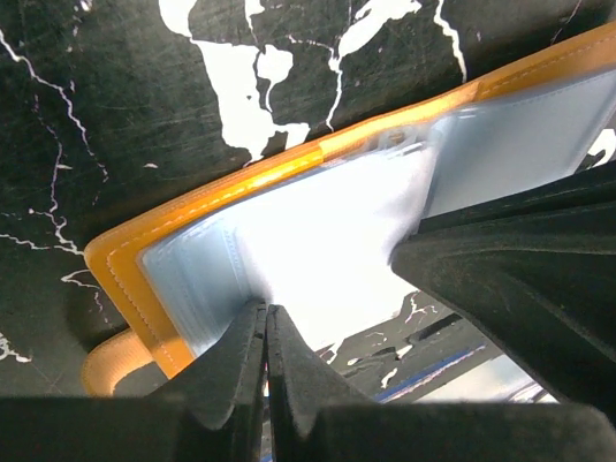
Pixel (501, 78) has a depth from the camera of 5 inches.
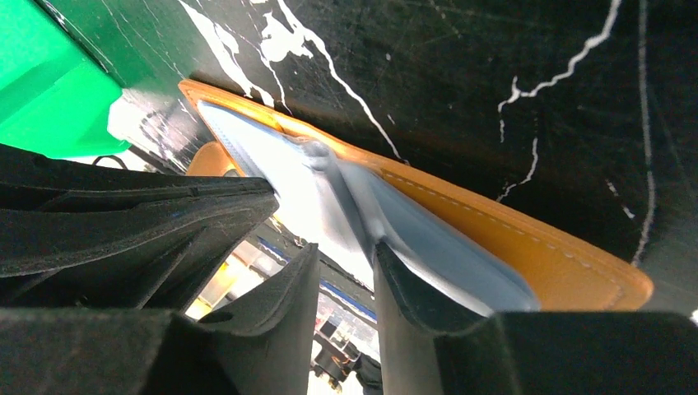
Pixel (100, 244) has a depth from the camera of 4 inches.
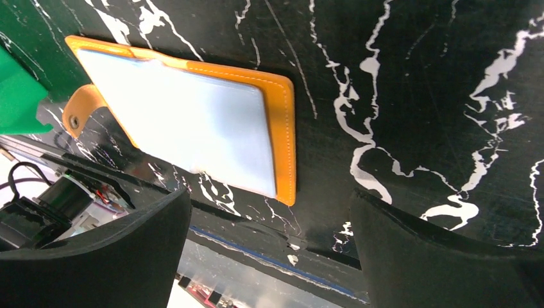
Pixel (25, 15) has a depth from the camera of 7 inches.
